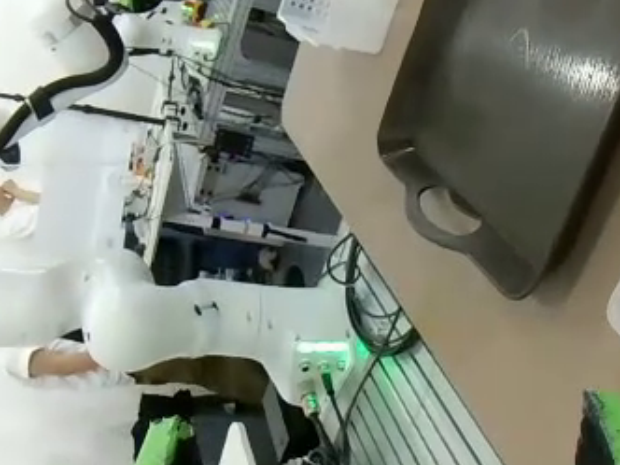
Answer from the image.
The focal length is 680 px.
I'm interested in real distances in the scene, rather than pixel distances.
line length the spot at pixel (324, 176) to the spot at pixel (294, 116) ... 19cm
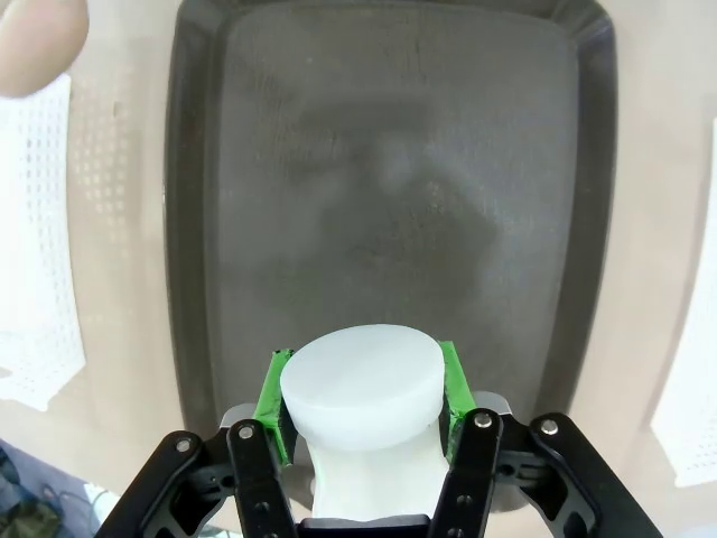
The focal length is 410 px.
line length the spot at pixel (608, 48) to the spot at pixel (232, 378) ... 36cm
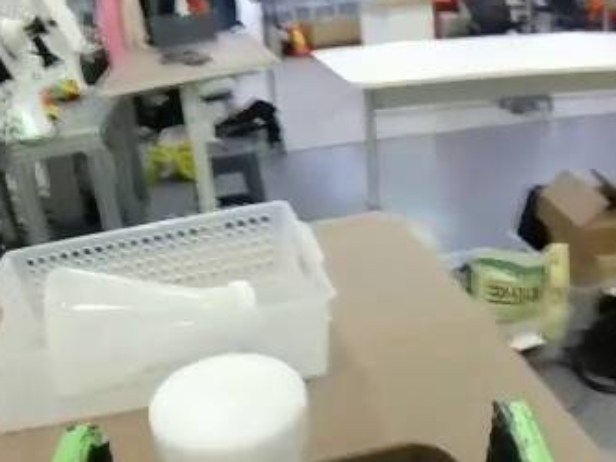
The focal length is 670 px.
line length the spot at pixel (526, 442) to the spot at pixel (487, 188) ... 331cm
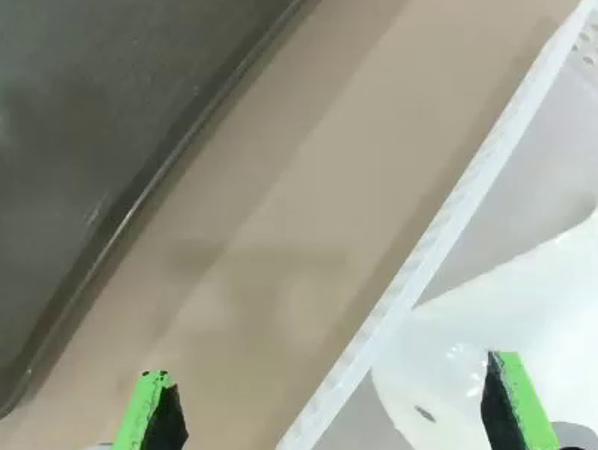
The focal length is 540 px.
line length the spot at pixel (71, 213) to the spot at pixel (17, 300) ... 5cm
